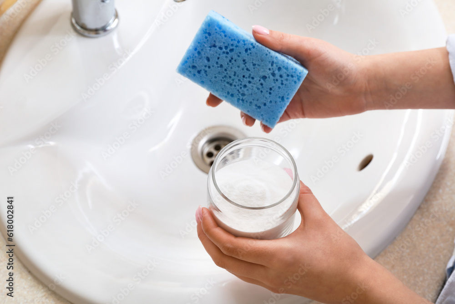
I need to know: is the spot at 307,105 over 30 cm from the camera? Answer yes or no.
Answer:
Yes
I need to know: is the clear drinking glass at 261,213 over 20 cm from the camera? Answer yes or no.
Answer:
Yes
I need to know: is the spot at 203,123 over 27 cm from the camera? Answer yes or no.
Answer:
Yes
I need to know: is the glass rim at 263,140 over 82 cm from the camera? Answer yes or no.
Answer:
No
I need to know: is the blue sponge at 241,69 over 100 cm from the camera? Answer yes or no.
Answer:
No
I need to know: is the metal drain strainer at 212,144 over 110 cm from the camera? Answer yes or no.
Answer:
No
